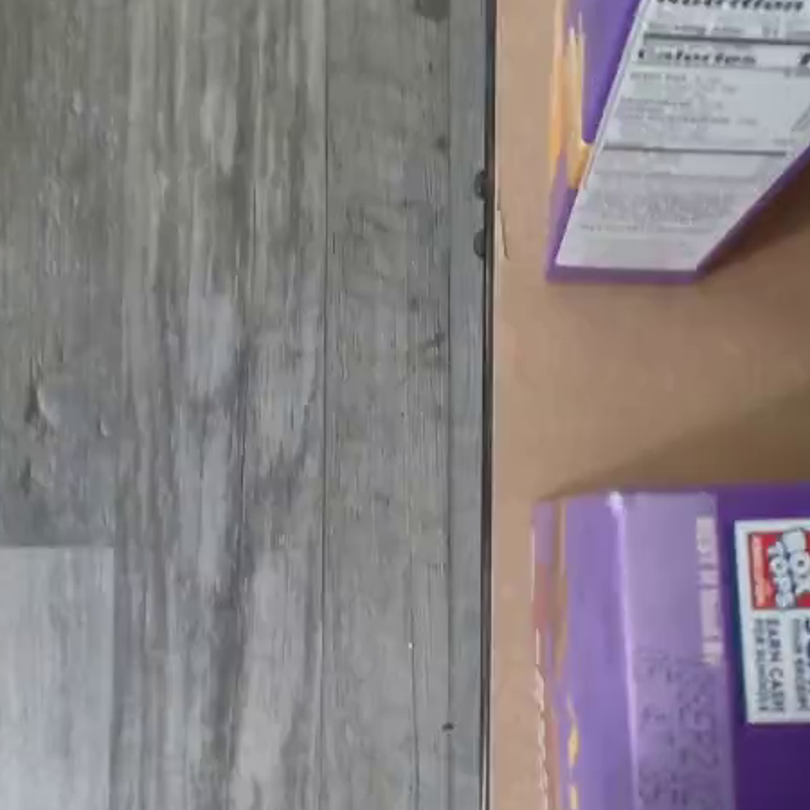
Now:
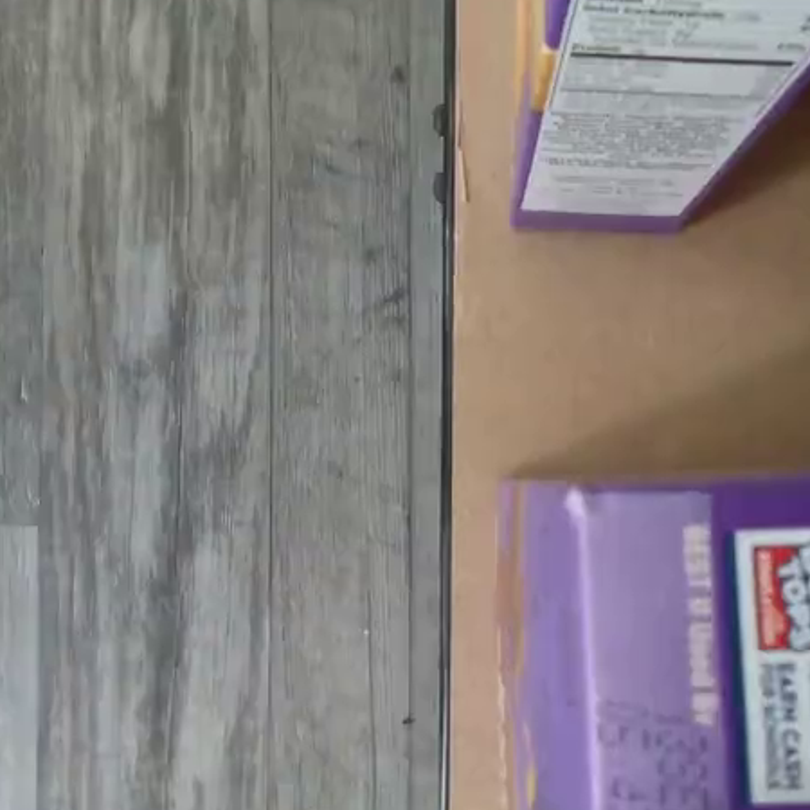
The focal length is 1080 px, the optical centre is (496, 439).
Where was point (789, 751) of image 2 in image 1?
[775, 684]
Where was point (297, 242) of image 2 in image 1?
[349, 291]
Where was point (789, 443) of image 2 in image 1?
[794, 471]
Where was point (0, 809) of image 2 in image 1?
[77, 807]
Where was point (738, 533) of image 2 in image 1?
[737, 523]
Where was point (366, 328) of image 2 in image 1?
[410, 369]
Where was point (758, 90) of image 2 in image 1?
[758, 174]
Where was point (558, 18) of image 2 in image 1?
[594, 122]
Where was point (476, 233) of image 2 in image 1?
[513, 284]
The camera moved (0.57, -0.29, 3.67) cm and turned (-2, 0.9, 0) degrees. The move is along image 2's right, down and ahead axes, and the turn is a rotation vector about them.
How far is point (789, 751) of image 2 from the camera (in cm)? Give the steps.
In image 1: (775, 684)
Lens distortion: small
With the camera's turn undone = (775, 684) rotated by (2, -0.9, 0) degrees = (755, 644)
Shift in y = 644 - 751 = -107 px
Pixels from centre = 644 - 439 = 205 px
Depth = (focal length * move down - pixels from centre * move ahead) / shift = (1080 * (-0.29) - 205 * 3.67) / (-107) = (-313.2 - 752.35) / (-107) = -1065.55 / (-107) = 10.0 cm
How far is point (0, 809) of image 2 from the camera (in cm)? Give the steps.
In image 1: (77, 807)
Lens distortion: small
With the camera's turn undone = (77, 807) rotated by (2, -0.9, 0) degrees = (62, 768)
Shift in x = 62 - 0 = 62 px
Pixels from centre = 62 - 496 = -434 px
Depth = (focal length * move right - pixels from centre * move ahead) / shift = (1080 * 0.57 - (-434) * 3.67) / 62 = (615.6 - (-1592.78)) / 62 = 2208.38 / 62 = 35.6 cm
